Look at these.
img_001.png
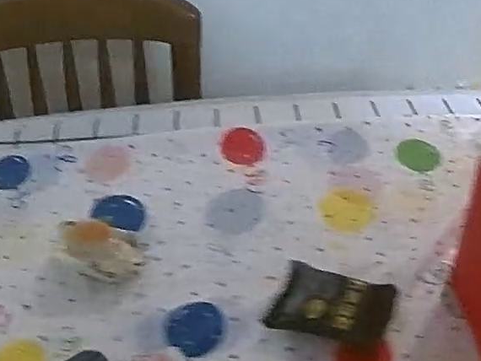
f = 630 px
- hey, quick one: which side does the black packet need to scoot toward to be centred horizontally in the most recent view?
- Left.
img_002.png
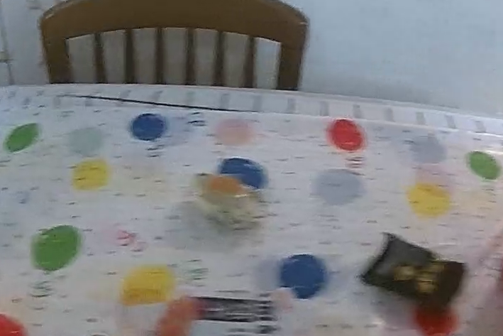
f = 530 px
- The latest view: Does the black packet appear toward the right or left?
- Right.
